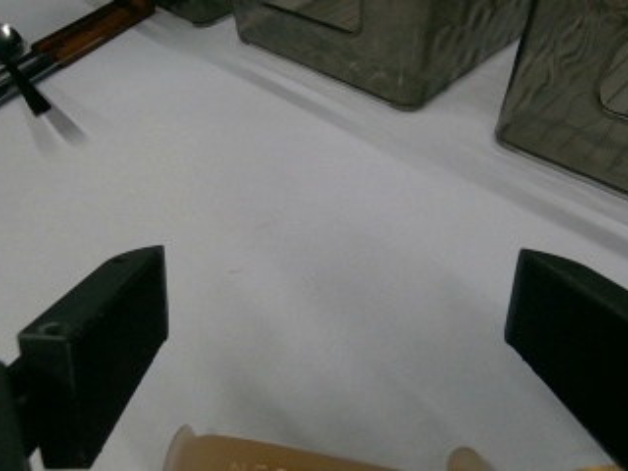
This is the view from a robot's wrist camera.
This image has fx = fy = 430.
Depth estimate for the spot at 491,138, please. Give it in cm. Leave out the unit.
20.6

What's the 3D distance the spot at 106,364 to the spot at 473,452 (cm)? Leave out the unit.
10.1

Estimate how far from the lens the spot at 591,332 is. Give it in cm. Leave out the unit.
7.5

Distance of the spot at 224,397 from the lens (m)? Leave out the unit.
0.132

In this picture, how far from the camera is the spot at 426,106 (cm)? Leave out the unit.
22.7

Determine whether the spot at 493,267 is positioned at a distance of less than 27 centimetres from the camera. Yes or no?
Yes.

